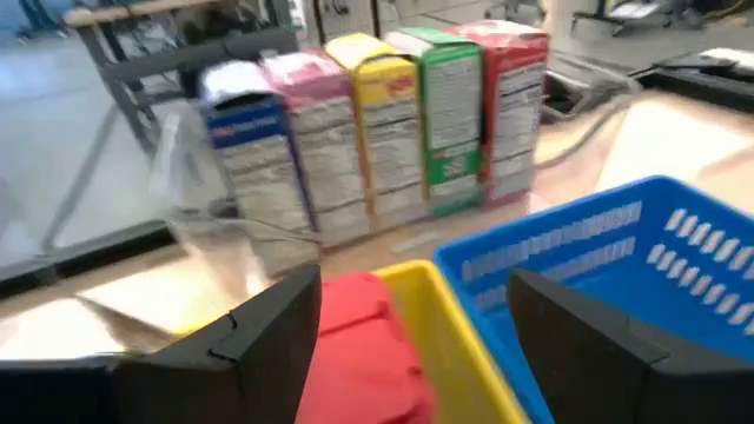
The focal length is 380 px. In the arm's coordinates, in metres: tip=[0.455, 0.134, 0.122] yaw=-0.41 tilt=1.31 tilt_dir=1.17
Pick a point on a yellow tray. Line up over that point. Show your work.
Yellow tray: pixel (454, 352)
Going straight down, the gripper lands at: (412, 338)
Offset right in the image ≈ 0.021 m
Offset up in the image ≈ 0.020 m, after correcting for the viewing angle (in raw pixels, the point is below the landing spot)
Image right, in the arm's axes = (cos(yaw), sin(yaw)) = (cos(-0.41), sin(-0.41)) = (0.917, -0.399)
Image up, in the arm's axes = (-sin(yaw), cos(yaw)) = (0.399, 0.917)
Move = offset right · image right + offset up · image up = 0.021 · (0.917, -0.399) + 0.020 · (0.399, 0.917) = (0.027, 0.010) m
New position = tip + move = (0.455, 0.134) + (0.027, 0.010) = (0.482, 0.144) m
Length of the move = √(0.027² + 0.010²) = 0.029 m
Lined up before the move (within 0.02 m)? 0.029 ≥ 0.02, so no
